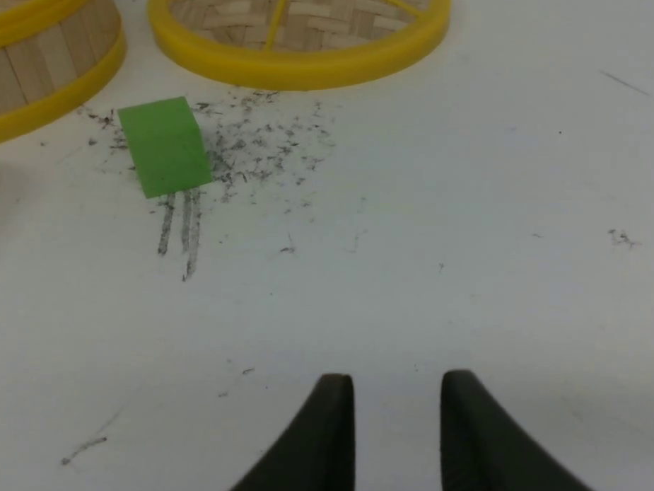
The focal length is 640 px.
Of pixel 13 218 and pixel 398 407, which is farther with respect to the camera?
pixel 13 218

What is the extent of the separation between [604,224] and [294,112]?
0.632 ft

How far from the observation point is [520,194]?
1.081 feet

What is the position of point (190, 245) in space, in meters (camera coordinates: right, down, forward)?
(-0.065, 0.000, 0.314)

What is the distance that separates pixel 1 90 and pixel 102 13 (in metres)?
0.09

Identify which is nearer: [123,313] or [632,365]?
[632,365]

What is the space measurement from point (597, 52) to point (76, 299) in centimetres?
36.4

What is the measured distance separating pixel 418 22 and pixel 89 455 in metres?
0.34

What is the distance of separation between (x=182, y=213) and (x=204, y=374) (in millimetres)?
102

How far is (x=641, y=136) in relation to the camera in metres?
0.36

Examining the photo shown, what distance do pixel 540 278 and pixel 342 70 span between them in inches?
7.67

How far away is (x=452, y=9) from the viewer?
1.609 feet

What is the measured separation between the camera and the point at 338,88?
41.5 centimetres

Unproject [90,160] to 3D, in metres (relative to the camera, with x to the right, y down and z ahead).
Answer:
(-0.131, -0.047, 0.367)

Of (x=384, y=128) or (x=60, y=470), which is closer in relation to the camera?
(x=60, y=470)

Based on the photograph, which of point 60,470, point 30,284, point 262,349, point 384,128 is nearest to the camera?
point 60,470

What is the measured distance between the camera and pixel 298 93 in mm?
413

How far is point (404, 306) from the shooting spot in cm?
27.9

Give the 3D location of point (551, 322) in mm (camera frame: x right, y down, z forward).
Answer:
(96, 33, 268)

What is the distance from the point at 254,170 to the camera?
1.165ft

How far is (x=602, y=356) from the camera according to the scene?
25.4 cm

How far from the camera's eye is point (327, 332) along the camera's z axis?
271 millimetres

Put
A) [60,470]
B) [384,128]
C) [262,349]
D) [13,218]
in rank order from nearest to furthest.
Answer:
[60,470], [262,349], [13,218], [384,128]
